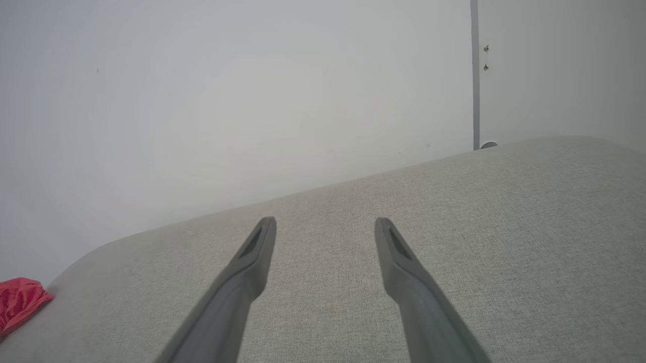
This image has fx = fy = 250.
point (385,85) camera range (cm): 52.2
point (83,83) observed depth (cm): 55.2
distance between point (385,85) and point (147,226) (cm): 77.0
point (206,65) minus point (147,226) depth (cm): -22.2
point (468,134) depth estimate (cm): 55.6
